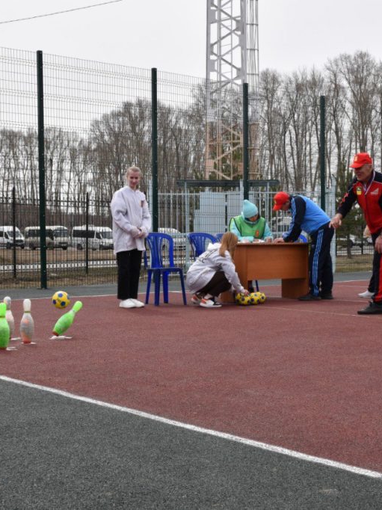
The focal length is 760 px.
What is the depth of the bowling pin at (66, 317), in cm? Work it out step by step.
Edge pixels: (82, 302), (54, 335)
Physical span ~ 42.0 cm
Apparent span = sqrt((82 - 54)**2 + (335 - 302)**2) = 43 px
Depth = focal length * physical span / apparent span = 760 * 42.0 / 43 = 742.3 cm
